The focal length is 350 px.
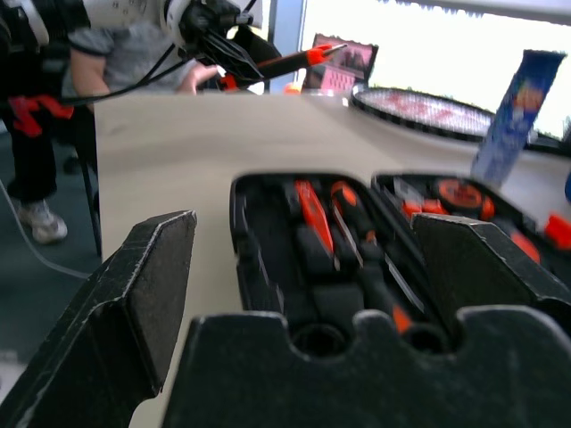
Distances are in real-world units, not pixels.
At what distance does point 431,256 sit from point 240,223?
0.696 ft

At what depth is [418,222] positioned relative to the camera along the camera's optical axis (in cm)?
9.7

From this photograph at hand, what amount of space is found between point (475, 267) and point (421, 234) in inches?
1.01

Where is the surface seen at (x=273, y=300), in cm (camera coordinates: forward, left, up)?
(23.4, 0.5, -5.9)

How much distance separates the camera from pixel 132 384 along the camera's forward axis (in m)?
0.062

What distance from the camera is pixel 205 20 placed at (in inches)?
13.71

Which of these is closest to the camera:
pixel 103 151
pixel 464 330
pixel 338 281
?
pixel 464 330

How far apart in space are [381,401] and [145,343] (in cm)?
4.2

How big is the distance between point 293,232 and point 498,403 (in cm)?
26.8

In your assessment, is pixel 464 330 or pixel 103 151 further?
pixel 103 151

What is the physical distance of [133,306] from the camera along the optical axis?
0.194 ft

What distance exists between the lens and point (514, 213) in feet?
1.152

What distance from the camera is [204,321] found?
0.050 meters

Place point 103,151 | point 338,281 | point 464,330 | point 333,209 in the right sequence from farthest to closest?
point 103,151 > point 333,209 > point 338,281 > point 464,330

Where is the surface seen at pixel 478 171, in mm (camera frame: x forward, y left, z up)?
(475, -267, 54)

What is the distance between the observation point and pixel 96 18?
369 millimetres

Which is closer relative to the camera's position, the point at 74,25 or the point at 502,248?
the point at 502,248

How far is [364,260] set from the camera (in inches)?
11.06

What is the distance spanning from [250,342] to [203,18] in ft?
1.226

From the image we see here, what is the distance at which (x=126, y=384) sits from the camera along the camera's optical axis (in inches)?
2.39

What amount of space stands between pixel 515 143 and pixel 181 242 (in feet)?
1.644

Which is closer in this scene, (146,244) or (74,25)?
(146,244)

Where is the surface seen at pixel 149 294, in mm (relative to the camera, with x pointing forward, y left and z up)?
(65, 25, -15)
